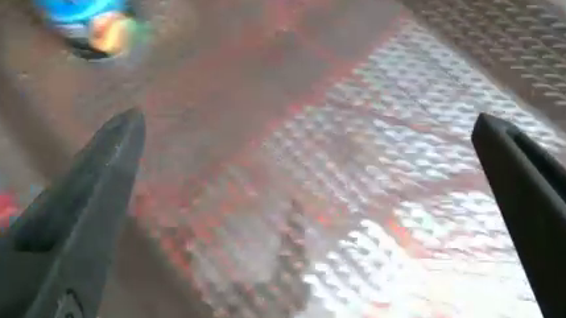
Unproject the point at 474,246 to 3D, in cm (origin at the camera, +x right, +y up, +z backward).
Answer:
(13.1, -6.0, -30.0)

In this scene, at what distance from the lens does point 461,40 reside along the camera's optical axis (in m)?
0.346

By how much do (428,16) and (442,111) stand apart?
0.281 ft

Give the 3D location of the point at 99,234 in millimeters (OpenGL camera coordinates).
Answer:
(-37, -15, -88)

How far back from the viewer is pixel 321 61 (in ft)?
1.119

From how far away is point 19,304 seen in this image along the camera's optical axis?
0.209 feet

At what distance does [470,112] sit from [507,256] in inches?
4.29

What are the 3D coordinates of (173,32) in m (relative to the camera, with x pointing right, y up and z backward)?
(-0.086, 0.100, -0.332)

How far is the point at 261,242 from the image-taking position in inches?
11.31

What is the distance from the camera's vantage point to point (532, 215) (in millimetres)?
91

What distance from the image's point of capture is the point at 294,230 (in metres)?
0.292

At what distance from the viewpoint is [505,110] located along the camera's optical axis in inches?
13.18

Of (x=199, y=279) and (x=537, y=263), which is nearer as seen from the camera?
(x=537, y=263)

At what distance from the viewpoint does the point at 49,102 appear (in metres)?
0.298

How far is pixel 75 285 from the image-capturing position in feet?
0.252

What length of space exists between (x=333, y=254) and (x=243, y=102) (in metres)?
0.127

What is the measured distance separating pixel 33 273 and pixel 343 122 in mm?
274

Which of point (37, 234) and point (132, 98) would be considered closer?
point (37, 234)

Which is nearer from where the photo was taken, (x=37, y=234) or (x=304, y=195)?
(x=37, y=234)

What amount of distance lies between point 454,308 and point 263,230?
0.134 metres

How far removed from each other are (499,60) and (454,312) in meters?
0.193
